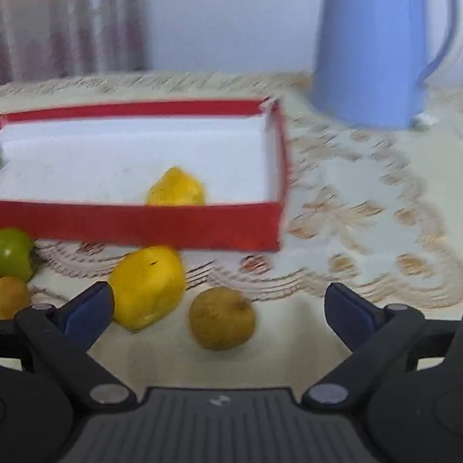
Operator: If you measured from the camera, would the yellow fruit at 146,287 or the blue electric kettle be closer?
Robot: The yellow fruit
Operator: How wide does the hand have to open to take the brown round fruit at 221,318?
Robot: 30 millimeters
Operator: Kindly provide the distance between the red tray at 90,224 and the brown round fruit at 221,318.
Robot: 109 millimeters
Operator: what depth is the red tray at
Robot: 220 millimeters
